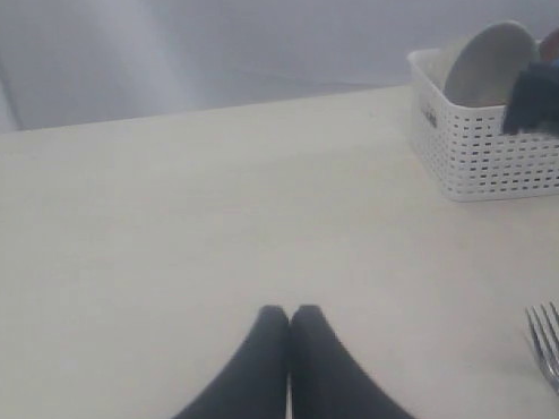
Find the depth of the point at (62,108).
71.5cm
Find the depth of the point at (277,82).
71.6cm
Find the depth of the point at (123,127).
65.9cm
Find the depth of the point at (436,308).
37.8cm
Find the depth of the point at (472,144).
44.2cm
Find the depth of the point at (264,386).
8.3cm
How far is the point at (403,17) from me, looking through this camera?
67.9cm
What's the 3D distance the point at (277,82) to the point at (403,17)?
17.3cm
